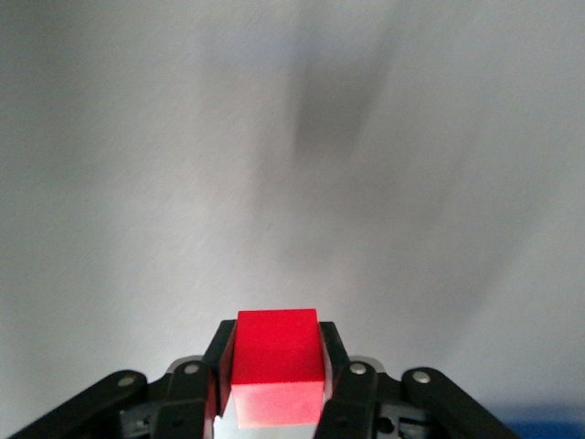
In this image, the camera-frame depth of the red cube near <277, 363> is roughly 13.3 cm.
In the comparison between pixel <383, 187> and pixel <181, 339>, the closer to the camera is pixel <383, 187>.
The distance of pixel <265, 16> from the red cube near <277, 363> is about 16.8 cm.
